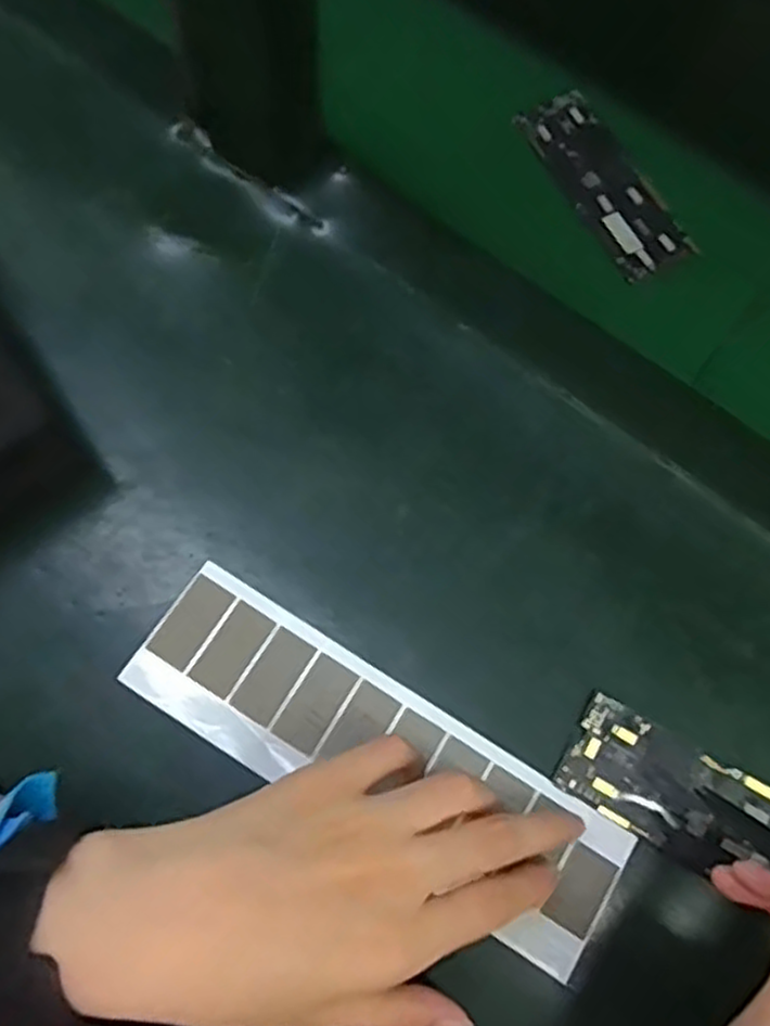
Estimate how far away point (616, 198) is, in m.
0.429
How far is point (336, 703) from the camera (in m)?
0.333
